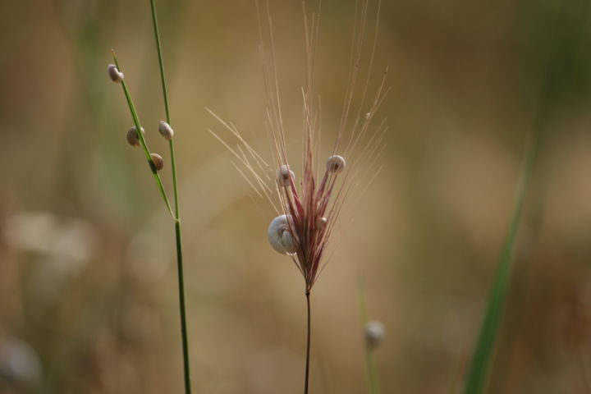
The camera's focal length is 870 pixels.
How far away from the viewer does the white snail shell seen at 281,235 sit? Give it in millimeters. Number only.
279
How far away from the viewer does the green grass stem seen at 498,286 sit? Give it in millimeters. Number only.
326
How far away from the viewer does the thin green stalk seen at 144,139 sit? Give it in millimeters. Number only.
269
How far away from the viewer does the spot at 302,247 sit? Give it in millimeters. Number only.
278
How far away from the viewer does the spot at 337,164 sit? Give it in millimeters. Number only.
280
